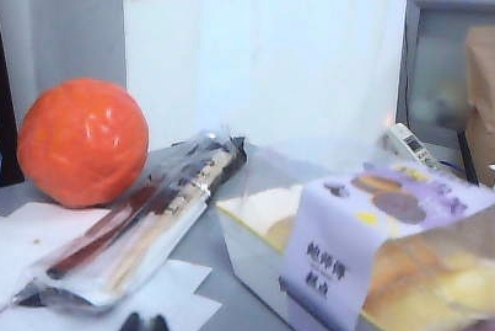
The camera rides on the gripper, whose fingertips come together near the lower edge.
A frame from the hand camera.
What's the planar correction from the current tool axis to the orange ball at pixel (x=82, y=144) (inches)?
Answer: 2.3 inches left; 3.6 inches down.
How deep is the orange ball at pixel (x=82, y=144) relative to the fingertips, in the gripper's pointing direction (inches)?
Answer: 7.5 inches.
